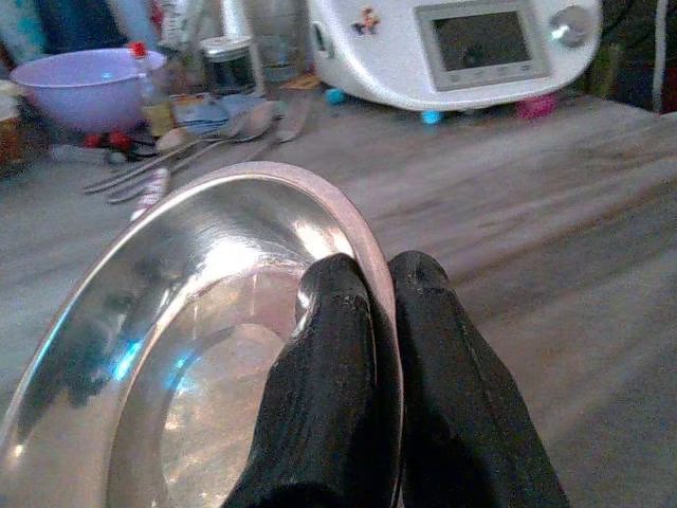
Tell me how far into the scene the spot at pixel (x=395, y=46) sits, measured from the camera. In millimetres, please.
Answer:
About 412 millimetres from the camera.
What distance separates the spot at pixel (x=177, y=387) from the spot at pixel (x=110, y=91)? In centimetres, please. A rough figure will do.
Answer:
I'd say 34 centimetres.
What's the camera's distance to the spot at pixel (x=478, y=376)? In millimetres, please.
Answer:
The depth is 64 millimetres.
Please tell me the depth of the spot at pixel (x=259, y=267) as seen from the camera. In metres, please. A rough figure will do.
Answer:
Roughly 0.17 metres from the viewpoint.
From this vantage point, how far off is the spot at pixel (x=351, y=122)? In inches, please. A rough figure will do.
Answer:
18 inches from the camera.
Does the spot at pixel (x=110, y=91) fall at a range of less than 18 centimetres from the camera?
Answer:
no
